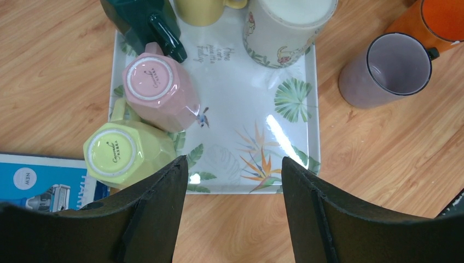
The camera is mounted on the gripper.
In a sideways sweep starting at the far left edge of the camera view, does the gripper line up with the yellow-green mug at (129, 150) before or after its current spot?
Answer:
before
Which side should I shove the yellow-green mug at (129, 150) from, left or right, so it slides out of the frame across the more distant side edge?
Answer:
left
